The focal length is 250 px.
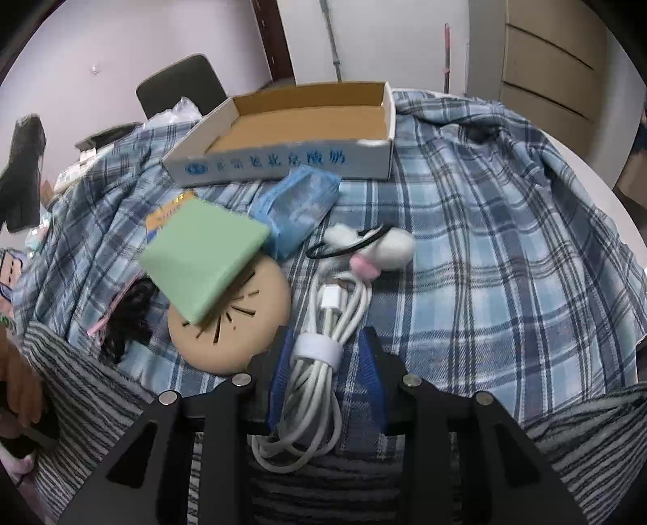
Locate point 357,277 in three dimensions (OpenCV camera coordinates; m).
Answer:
(0.019, 0.004, 0.136)

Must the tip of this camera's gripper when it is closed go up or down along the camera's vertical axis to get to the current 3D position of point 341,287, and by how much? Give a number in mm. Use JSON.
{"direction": "up", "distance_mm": 26}

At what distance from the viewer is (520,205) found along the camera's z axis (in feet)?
0.527

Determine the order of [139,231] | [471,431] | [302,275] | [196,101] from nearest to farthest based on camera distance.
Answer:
[471,431] < [302,275] < [139,231] < [196,101]

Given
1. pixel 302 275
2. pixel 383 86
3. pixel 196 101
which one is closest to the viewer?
pixel 302 275

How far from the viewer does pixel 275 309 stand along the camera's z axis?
128mm

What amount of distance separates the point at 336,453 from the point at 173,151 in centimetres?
31.8

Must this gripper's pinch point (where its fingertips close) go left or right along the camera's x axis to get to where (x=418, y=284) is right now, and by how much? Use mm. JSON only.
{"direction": "right", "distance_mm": 57}

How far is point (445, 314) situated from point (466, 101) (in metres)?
0.279

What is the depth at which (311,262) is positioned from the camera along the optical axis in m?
0.161

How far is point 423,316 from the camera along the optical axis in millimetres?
128

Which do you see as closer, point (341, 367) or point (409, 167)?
point (341, 367)

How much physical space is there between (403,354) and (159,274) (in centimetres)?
15.7

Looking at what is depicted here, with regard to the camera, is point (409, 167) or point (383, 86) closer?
point (409, 167)

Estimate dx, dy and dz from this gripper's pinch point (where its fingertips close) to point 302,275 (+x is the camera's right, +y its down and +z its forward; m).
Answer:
(-0.014, -0.033, 0.028)

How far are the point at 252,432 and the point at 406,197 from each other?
0.185m

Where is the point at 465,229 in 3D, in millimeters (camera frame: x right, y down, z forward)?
(99, -27, 150)

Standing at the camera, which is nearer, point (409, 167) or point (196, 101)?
point (409, 167)

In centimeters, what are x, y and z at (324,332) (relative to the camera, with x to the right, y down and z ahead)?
(0.1, 3.0, 11.8)

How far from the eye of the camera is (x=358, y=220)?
177 millimetres

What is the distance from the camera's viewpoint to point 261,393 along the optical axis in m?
0.070

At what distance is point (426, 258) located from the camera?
150mm

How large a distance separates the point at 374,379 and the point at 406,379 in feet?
0.038

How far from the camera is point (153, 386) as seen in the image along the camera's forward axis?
0.123 m

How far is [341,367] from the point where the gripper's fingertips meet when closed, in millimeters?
18

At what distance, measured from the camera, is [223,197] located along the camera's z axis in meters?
0.217

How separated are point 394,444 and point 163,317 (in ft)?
0.553
